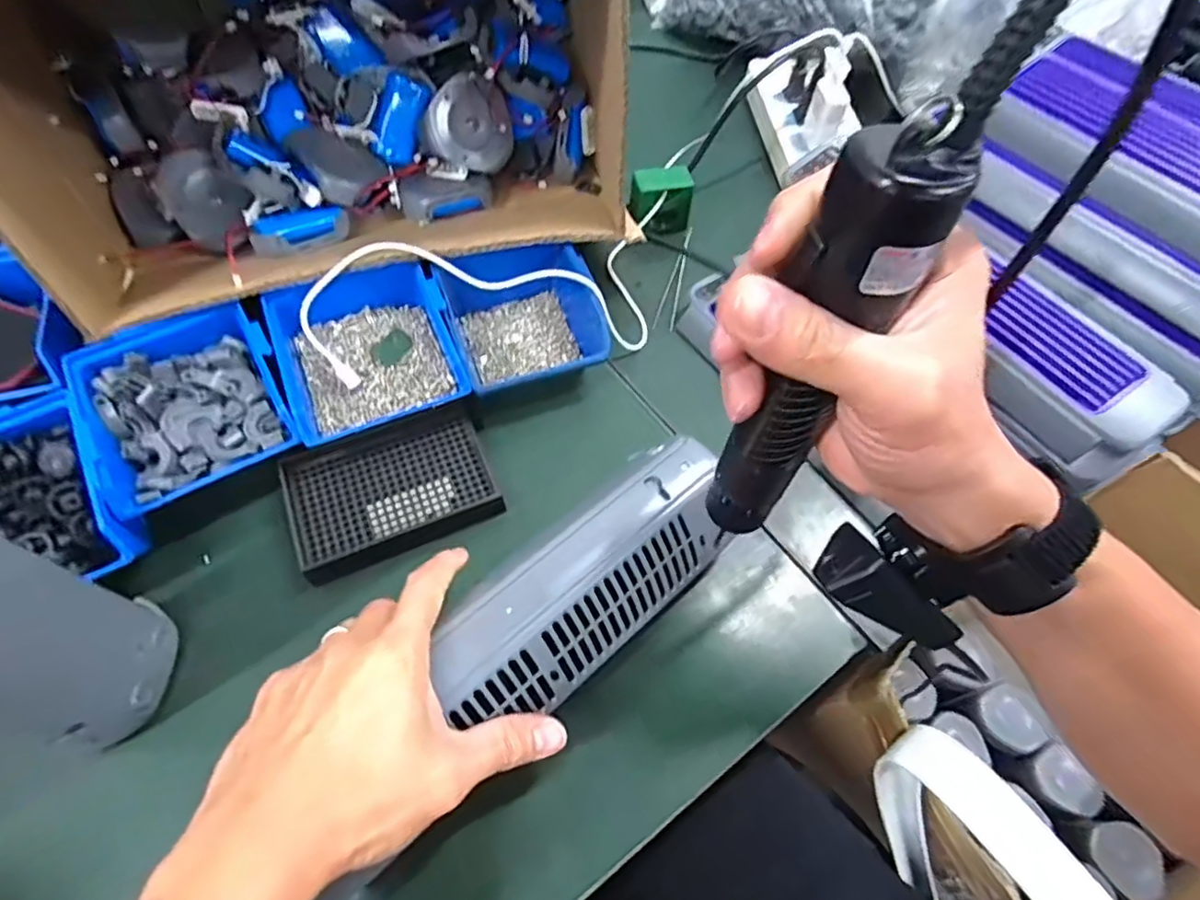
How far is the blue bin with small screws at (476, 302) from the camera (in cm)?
48.5
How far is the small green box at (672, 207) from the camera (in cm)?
57.5
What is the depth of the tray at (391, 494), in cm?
43.1
